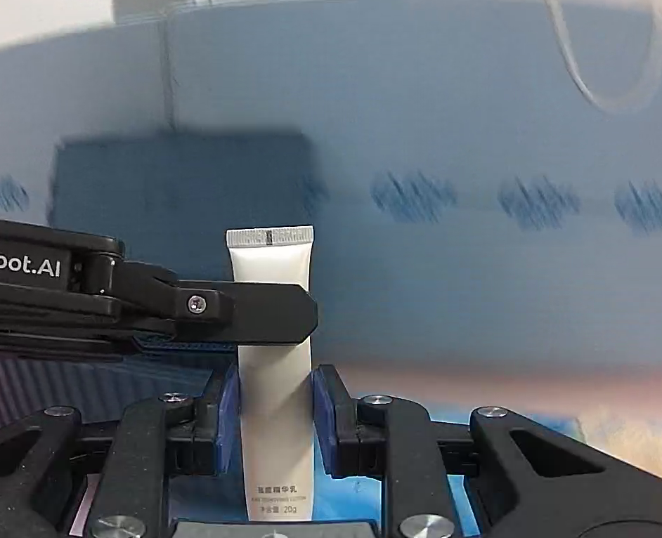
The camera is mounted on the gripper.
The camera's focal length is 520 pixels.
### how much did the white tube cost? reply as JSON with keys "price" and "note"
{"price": null, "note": "can't tell the price from the photo"}

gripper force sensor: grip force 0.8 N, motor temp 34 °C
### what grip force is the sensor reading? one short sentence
The grip force reads 0.8 N.

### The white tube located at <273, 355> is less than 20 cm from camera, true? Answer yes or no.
Yes

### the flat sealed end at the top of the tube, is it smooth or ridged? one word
Ridged

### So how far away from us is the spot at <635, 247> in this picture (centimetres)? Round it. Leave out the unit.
33

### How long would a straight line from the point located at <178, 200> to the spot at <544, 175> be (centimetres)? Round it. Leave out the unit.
24

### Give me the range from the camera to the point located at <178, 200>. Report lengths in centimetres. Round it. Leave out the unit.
34

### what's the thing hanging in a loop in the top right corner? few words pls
A whitish cable or hose

